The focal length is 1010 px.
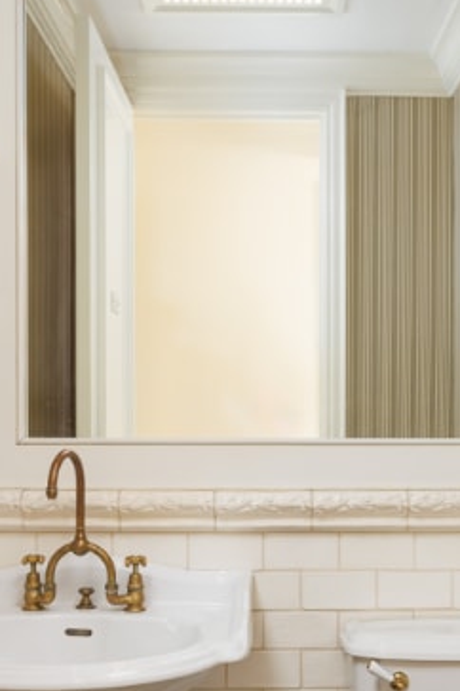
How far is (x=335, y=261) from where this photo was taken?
1.93 m

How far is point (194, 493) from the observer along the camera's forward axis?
190 centimetres

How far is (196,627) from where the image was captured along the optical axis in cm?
167

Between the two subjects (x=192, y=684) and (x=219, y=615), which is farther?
(x=219, y=615)

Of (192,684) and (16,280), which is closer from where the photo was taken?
(192,684)

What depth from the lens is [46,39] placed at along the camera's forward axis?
78.6 inches

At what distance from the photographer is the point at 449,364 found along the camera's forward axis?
191 cm

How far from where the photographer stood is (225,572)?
6.07 feet

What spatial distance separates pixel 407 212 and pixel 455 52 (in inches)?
12.3

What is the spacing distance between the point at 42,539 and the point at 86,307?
17.7 inches

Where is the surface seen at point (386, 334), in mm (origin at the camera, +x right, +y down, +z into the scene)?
(300, -21, 1924)

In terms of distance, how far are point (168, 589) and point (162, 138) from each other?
0.84 m

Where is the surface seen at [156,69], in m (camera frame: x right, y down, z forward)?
(-0.14, -0.52, 1.97)

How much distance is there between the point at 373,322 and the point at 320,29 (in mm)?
560

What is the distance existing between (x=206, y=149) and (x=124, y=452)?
1.94 feet

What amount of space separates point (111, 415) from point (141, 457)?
0.32 feet

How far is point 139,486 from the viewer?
193 centimetres

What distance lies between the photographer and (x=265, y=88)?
6.41ft

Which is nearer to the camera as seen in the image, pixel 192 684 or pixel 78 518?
pixel 192 684

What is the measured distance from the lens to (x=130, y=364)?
1938mm

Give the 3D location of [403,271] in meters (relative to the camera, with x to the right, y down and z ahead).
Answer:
(0.33, -0.14, 1.93)
